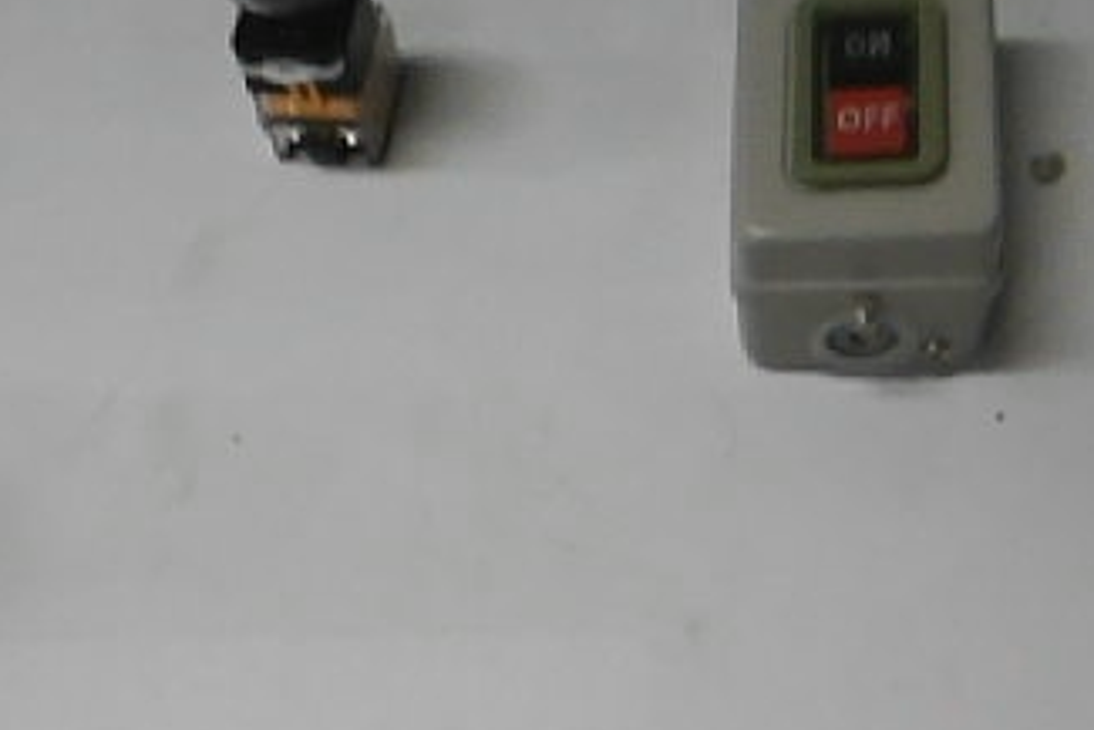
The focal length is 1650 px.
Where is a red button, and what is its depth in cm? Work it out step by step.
Pixel: (866, 116)
Opposite edges: (826, 122), (910, 122)
Apparent size = 910 - 826 = 84 px
Physical size: about 1.8 cm
Depth = focal length * physical size / apparent size = 1650 * 1.8 / 84 = 35.4 cm
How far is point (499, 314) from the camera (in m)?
0.416
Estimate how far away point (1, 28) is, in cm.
47.7
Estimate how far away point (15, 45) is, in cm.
47.3
